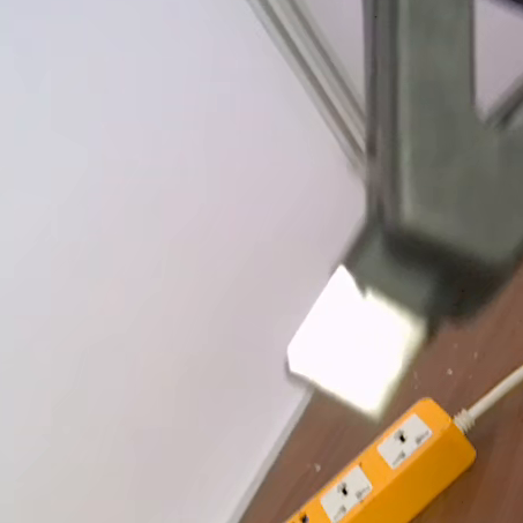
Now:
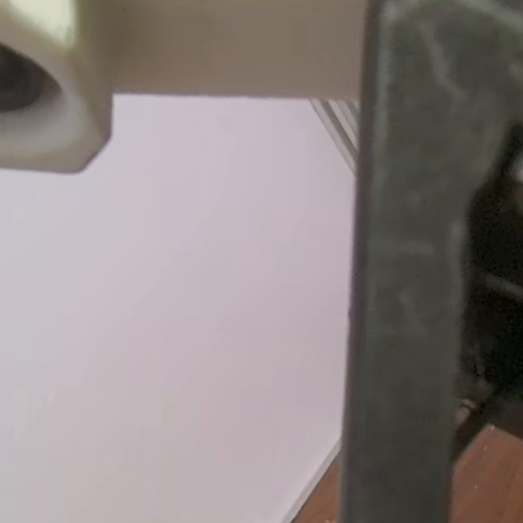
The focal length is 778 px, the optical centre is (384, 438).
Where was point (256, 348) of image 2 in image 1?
[223, 290]
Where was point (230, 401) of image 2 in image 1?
[199, 348]
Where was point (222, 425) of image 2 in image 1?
[192, 374]
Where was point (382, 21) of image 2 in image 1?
moved
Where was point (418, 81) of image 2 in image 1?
moved
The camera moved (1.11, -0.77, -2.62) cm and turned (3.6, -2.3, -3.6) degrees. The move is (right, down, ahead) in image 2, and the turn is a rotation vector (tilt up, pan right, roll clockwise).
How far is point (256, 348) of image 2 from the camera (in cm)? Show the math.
Match in image 1: (223, 290)
Lens distortion: small, but non-square pixels can throw off triangulation
Depth ≈ 68.9 cm
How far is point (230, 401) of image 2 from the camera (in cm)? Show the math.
Match in image 1: (199, 348)
Lens distortion: small, but non-square pixels can throw off triangulation
Depth ≈ 66.7 cm
